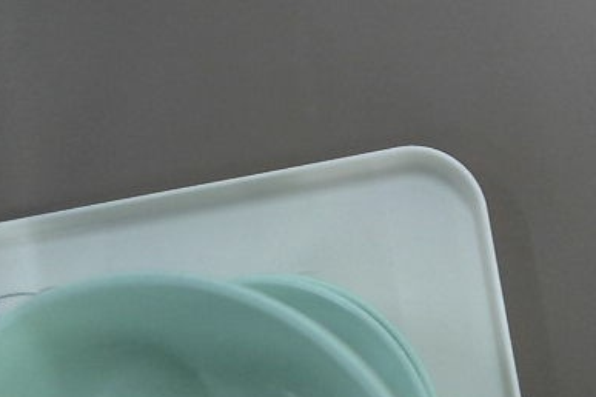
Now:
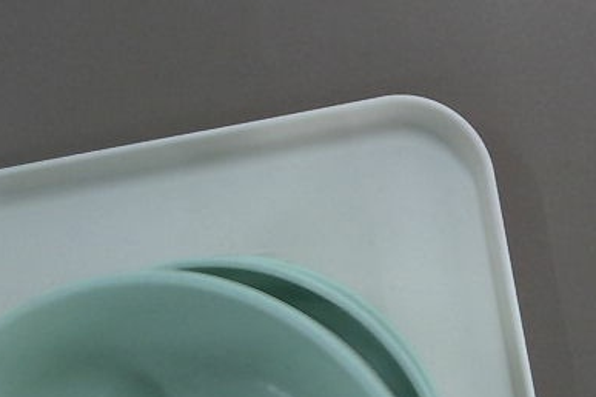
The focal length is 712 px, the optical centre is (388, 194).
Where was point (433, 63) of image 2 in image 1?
[441, 119]
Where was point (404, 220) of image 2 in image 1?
[415, 247]
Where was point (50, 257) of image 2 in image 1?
[138, 273]
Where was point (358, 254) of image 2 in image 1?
[378, 274]
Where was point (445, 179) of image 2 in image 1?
[449, 213]
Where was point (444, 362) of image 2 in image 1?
[447, 363]
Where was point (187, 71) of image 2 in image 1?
[245, 125]
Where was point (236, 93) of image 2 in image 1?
[283, 143]
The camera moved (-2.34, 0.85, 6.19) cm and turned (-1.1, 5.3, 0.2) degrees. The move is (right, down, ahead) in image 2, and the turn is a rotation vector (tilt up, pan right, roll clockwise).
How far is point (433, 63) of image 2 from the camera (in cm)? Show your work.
In image 1: (441, 119)
Lens distortion: small
Without the rotation = (441, 119) rotated by (1.1, -5.3, -0.2) degrees = (375, 105)
Disparity in x = 375 - 433 = -58 px
Pixels from centre = 375 - 388 = -13 px
Depth = (focal length * move right - pixels from centre * move ahead) / disparity = (712 * (-2.34) - (-13) * 6.19) / (-58) = (-1666.08 - (-80.47)) / (-58) = -1585.61 / (-58) = 27.3 cm
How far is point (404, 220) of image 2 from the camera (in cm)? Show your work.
In image 1: (415, 247)
Lens distortion: small
Without the rotation = (415, 247) rotated by (1.1, -5.3, -0.2) degrees = (349, 233)
Disparity in x = 349 - 404 = -55 px
Pixels from centre = 349 - 388 = -39 px
Depth = (focal length * move right - pixels from centre * move ahead) / disparity = (712 * (-2.34) - (-39) * 6.19) / (-55) = (-1666.08 - (-241.41)) / (-55) = -1424.67 / (-55) = 25.9 cm
